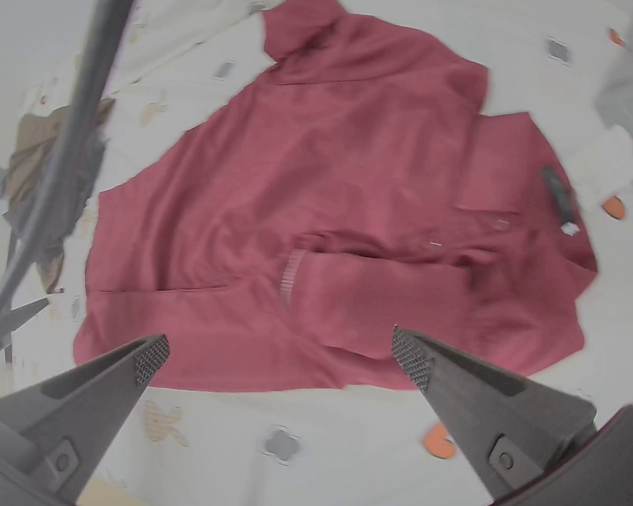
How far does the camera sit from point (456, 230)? 18.9 cm
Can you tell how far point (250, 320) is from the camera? 23.5 cm
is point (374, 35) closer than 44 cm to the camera yes
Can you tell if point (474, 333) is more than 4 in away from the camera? yes
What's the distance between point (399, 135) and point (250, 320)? 22.0 cm
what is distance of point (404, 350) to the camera 9.4 cm
